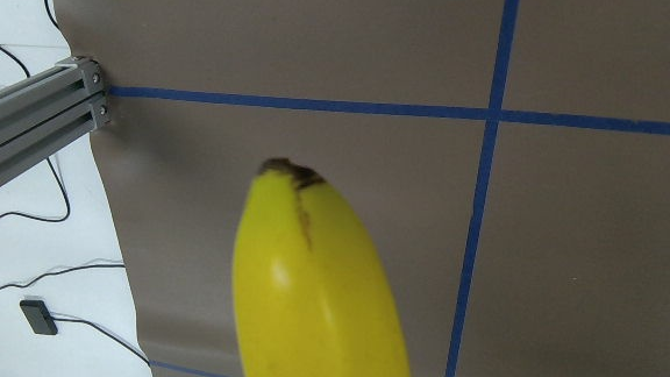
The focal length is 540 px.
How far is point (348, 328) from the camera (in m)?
0.132
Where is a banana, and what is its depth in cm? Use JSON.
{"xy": [325, 361], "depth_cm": 13.1}
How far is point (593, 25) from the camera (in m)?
0.386
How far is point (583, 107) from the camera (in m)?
0.416
